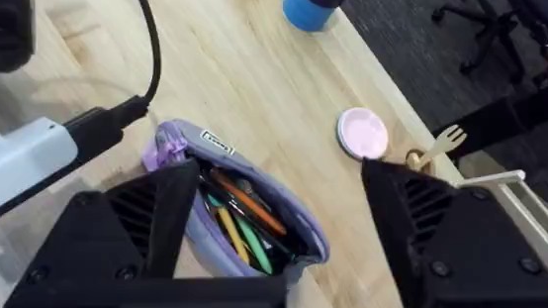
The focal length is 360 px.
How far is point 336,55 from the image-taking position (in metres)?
0.566

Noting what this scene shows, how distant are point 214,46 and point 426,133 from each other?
363 millimetres

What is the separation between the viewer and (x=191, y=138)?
348 mm

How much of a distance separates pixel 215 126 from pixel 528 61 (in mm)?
2674

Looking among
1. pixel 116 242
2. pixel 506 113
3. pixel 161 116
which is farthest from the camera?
pixel 506 113

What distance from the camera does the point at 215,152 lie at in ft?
1.130

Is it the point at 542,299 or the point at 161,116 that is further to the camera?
the point at 161,116

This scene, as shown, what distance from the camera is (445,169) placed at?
57.6cm

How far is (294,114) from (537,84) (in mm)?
2516

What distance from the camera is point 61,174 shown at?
239 millimetres

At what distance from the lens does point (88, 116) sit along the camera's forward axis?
0.245m

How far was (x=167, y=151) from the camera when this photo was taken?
0.326 metres

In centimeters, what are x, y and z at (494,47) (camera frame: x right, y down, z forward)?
(141.8, -69.0, 228.4)

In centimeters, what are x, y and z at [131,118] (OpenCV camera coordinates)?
(-10.5, -2.6, 26.6)

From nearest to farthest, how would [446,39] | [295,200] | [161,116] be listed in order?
[295,200] < [161,116] < [446,39]

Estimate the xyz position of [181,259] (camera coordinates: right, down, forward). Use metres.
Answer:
(-0.098, 0.112, 0.390)

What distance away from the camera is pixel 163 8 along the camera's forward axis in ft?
1.560

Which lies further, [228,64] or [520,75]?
[520,75]

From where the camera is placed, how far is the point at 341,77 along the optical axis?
0.555m

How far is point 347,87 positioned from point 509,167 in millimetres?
1822

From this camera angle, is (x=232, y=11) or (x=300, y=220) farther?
(x=232, y=11)

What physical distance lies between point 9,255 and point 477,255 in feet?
1.257

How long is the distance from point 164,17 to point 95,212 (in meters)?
0.400
